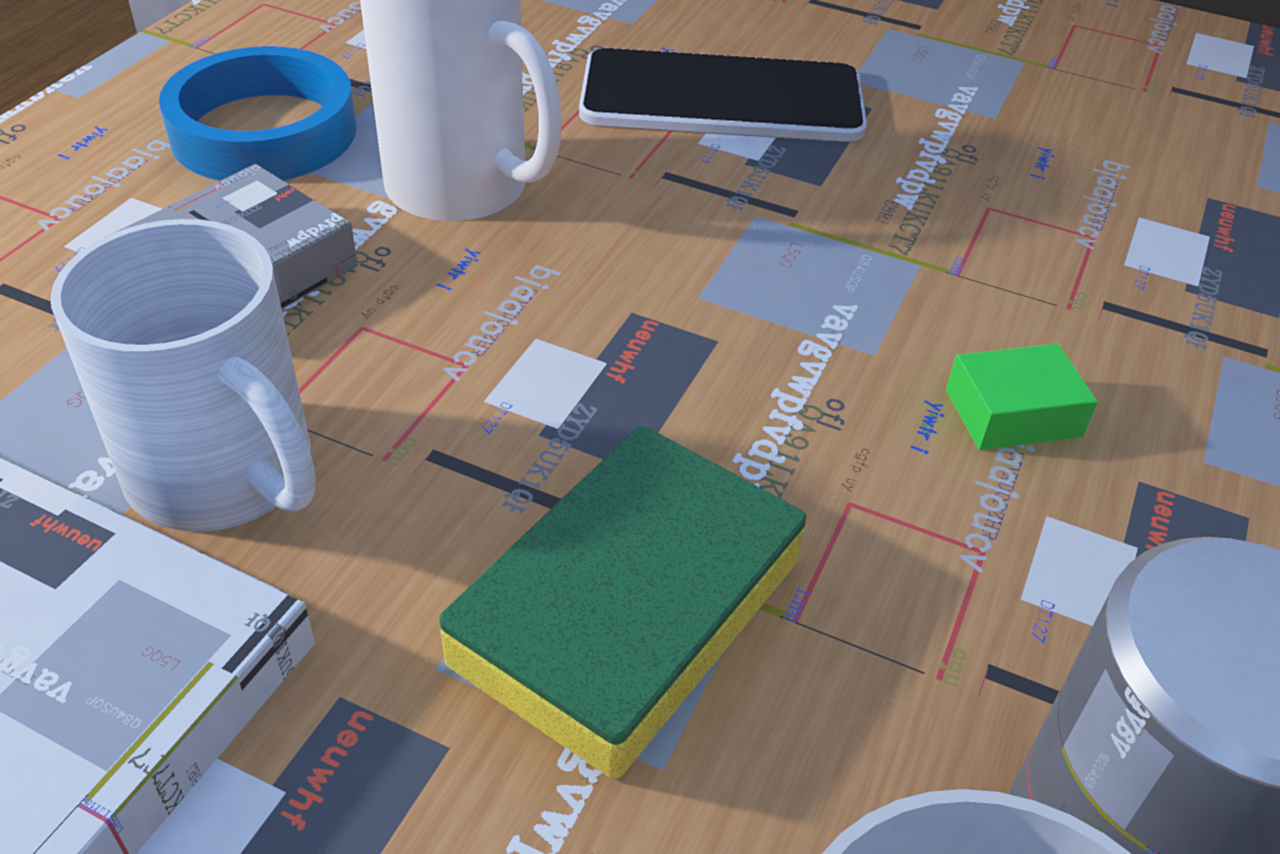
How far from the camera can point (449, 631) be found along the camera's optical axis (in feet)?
1.29

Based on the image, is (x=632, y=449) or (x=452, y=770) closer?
(x=452, y=770)

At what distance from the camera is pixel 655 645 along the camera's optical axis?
38.9 centimetres

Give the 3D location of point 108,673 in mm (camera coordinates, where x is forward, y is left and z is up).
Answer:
(377, 164, -76)

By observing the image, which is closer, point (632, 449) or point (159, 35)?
point (632, 449)

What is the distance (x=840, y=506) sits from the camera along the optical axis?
1.544 ft

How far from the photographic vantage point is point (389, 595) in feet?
1.42

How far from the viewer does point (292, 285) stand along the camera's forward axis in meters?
0.54

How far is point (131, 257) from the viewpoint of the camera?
43.7 centimetres

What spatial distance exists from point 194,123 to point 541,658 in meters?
0.36

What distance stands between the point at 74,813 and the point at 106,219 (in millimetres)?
330

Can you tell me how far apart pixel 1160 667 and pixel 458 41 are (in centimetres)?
38.3

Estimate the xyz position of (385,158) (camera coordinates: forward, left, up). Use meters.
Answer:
(0.586, 0.122, 0.129)

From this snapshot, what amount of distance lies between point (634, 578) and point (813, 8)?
0.49 m

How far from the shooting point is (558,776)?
0.39 metres

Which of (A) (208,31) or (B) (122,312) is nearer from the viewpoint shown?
(B) (122,312)

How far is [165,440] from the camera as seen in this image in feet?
1.36
